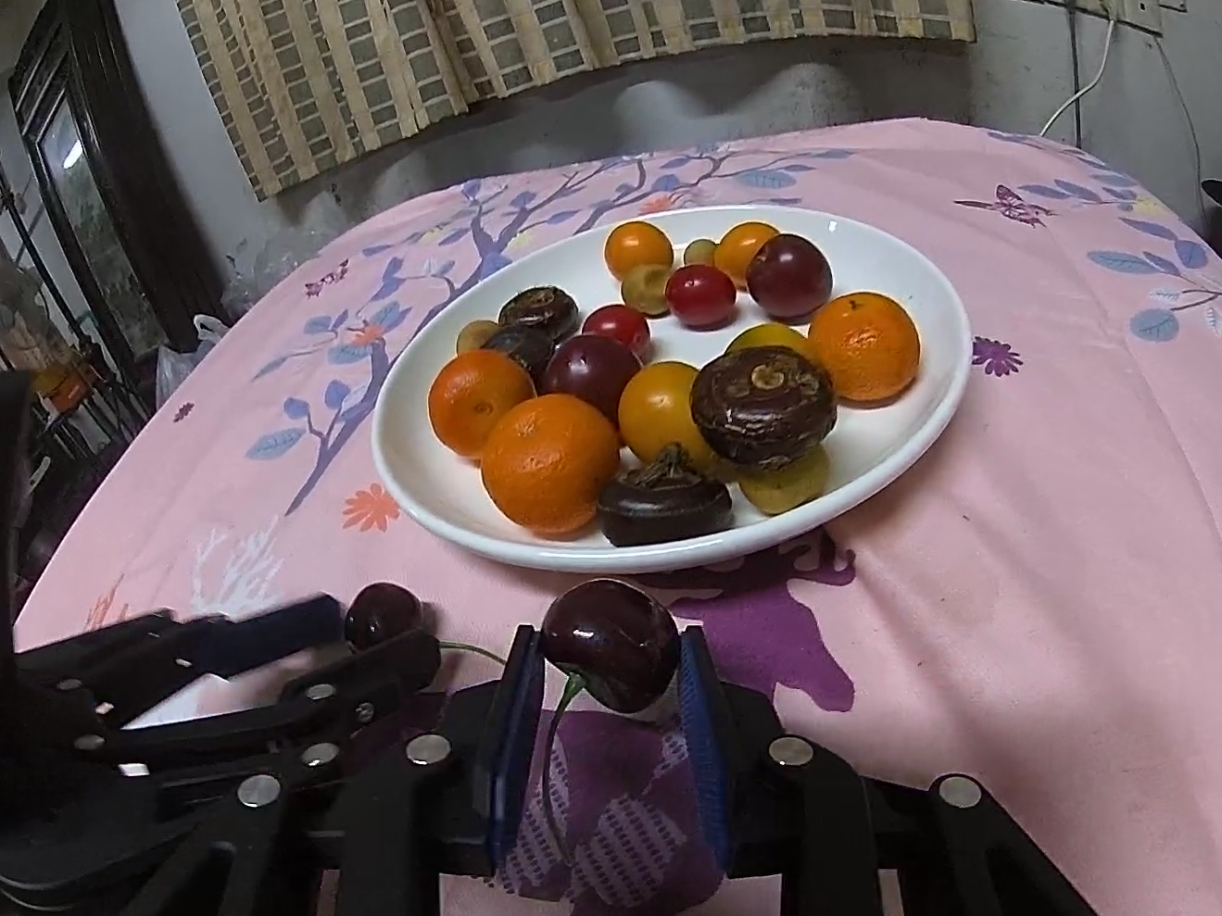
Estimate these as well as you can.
In reality, the red cherry tomato near (x=702, y=296) is 3.2 cm wide.
Of the white plate near (x=862, y=259) and the yellow-green fruit near (x=774, y=493), the one in front from the camera's view is the yellow-green fruit.
The image puts the red cherry tomato near (x=702, y=296) at a depth of 24.7 cm.
